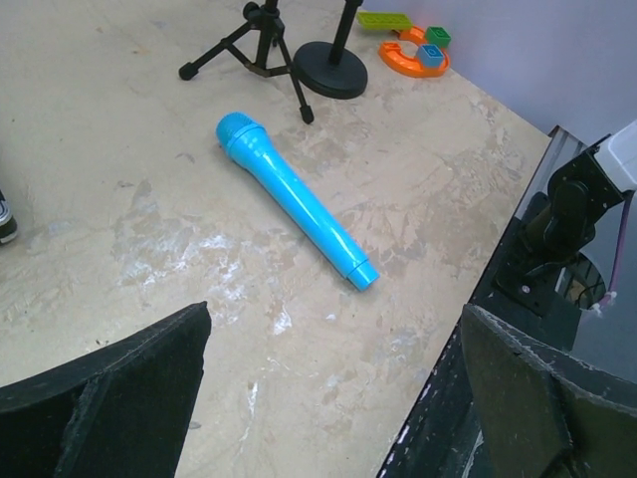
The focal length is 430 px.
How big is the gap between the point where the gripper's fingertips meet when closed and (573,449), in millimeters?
88

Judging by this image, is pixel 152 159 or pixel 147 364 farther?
pixel 152 159

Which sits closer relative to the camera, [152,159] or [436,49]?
[152,159]

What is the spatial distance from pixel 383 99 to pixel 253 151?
0.860 feet

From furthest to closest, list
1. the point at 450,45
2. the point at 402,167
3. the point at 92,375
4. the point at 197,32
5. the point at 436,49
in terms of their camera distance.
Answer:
the point at 450,45 > the point at 436,49 > the point at 197,32 > the point at 402,167 > the point at 92,375

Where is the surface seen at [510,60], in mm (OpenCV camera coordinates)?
(320, -298, 685)

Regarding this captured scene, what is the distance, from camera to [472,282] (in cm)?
47.5

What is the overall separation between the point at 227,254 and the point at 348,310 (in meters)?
0.129

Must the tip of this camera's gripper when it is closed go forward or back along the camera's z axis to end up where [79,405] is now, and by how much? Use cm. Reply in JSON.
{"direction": "back", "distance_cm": 6.8}

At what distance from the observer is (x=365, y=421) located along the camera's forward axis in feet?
1.188

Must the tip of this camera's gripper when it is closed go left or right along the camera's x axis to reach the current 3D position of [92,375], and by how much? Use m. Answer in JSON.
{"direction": "left", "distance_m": 0.051}

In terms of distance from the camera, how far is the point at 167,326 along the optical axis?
0.394 feet

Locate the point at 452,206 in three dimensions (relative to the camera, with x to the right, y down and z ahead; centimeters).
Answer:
(17.2, -4.2, 53.4)

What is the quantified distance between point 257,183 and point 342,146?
5.15 inches

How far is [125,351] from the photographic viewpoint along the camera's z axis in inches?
4.04

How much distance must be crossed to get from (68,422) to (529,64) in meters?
0.778

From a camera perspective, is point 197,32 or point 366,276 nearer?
point 366,276

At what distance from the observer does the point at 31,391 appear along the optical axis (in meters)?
0.080

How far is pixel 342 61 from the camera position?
2.020 ft

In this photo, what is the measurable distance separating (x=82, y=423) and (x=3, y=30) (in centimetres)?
58.3

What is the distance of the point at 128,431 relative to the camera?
9.7cm

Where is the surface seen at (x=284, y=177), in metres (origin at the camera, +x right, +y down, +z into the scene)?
(-0.033, -0.062, 0.441)

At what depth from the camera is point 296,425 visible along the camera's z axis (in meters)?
0.348

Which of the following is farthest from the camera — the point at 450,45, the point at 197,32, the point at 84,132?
the point at 450,45

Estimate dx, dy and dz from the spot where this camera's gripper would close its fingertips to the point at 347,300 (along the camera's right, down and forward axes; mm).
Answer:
(24, 35, 275)

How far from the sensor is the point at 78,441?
0.080 metres

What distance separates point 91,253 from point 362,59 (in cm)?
48.1
